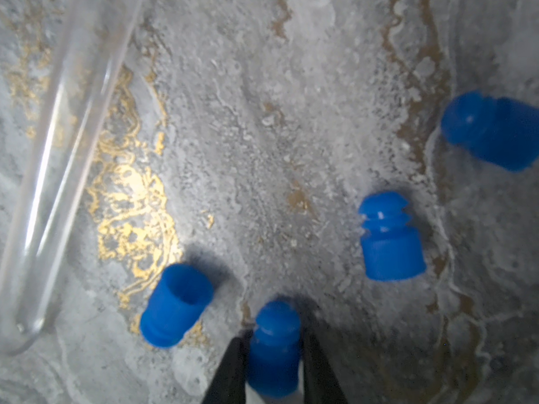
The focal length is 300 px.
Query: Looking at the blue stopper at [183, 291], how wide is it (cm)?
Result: I'd put it at 1.4 cm.
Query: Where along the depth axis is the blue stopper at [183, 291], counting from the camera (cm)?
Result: Close to 8.1 cm.
